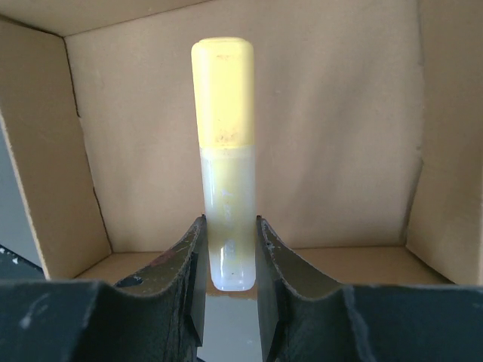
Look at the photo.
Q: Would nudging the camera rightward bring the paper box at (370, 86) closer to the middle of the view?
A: yes
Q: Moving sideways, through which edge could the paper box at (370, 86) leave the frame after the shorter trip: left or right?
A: right
